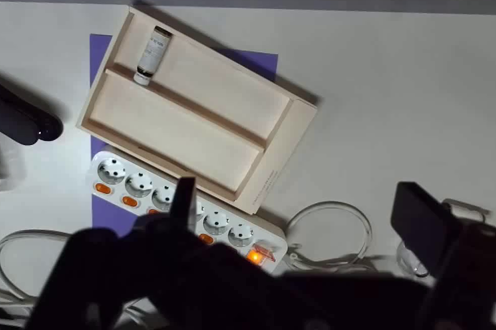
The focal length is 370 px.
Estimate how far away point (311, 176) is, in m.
0.560
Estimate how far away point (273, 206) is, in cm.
57.7
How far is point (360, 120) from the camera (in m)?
0.529
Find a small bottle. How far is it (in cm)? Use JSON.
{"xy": [151, 55], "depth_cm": 48.2}
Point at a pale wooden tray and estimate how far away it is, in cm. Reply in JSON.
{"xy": [278, 154], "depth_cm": 52.5}
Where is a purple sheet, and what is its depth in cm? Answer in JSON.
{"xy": [116, 217], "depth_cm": 58.3}
